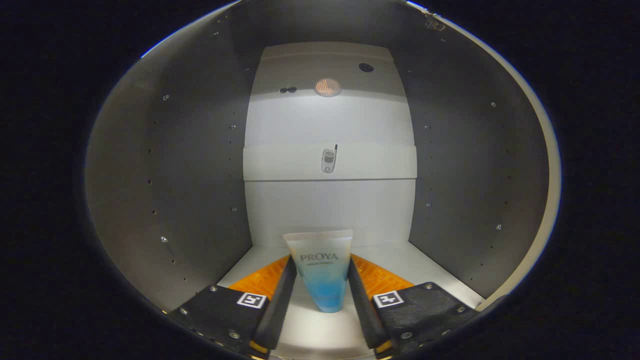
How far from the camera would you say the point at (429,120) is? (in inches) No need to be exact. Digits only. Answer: 9
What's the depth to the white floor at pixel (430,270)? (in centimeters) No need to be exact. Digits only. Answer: 19
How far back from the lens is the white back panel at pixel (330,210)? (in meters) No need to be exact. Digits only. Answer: 0.30
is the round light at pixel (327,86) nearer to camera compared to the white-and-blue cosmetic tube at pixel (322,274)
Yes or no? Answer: no
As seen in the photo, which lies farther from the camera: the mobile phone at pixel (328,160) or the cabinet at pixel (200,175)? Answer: mobile phone
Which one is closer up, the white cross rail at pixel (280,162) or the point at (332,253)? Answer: point at (332,253)
